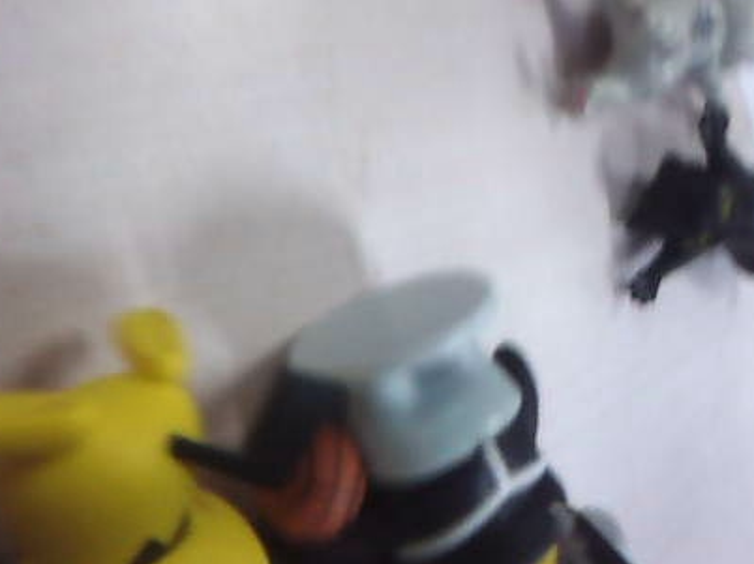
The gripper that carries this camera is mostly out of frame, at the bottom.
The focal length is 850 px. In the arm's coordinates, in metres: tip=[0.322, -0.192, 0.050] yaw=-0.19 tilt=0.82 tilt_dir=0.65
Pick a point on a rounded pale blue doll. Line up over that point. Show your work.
Rounded pale blue doll: pixel (417, 375)
Where the gripper would land: (260, 548)
Error right in the image ≈ 0.027 m
Error up in the image ≈ 0.016 m
Image right, in the arm's axes = (cos(yaw), sin(yaw)) = (cos(-0.19), sin(-0.19)) = (0.982, -0.189)
Image up, in the arm's axes = (-sin(yaw), cos(yaw)) = (0.189, 0.982)
Move = error right × image right + error up × image up = 0.027 × (0.982, -0.189) + 0.016 × (0.189, 0.982) = (0.030, 0.011) m
Goal = tip + move = (0.322, -0.192) + (0.030, 0.011) = (0.352, -0.181) m
Distance to move = √(0.030² + 0.011²) = 0.032 m
Lined up already (within 0.02 m)? 0.032 ≥ 0.02, so no
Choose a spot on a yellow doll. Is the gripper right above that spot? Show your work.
Yellow doll: pixel (98, 491)
Where the gripper would land: (260, 548)
Error right in the image ≈ -0.020 m
Error up in the image ≈ 0.009 m
Image right, in the arm's axes = (cos(yaw), sin(yaw)) = (cos(-0.19), sin(-0.19)) = (0.982, -0.189)
Image up, in the arm's axes = (-sin(yaw), cos(yaw)) = (0.189, 0.982)
Move = error right × image right + error up × image up = -0.020 × (0.982, -0.189) + 0.009 × (0.189, 0.982) = (-0.018, 0.013) m
Goal = tip + move = (0.322, -0.192) + (-0.018, 0.013) = (0.304, -0.179) m
Distance to move = √((-0.018)² + 0.013²) = 0.022 m
Lined up (within 0.02 m)? 0.022 ≥ 0.02, so no
